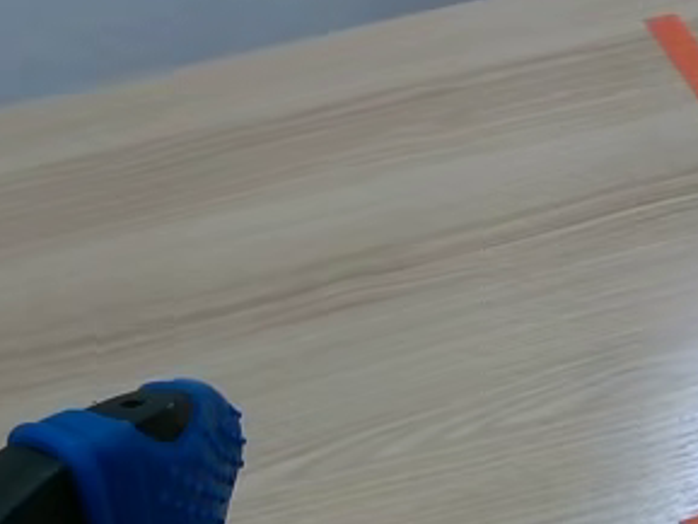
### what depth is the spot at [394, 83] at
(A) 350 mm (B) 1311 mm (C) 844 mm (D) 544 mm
D

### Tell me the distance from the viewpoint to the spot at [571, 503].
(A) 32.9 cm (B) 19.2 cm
A

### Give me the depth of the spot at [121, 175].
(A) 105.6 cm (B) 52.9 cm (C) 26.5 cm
B

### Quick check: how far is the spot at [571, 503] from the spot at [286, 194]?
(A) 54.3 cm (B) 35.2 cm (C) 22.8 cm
C

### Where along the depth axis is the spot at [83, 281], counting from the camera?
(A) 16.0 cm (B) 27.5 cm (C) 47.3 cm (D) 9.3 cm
C

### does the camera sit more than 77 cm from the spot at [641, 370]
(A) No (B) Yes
A

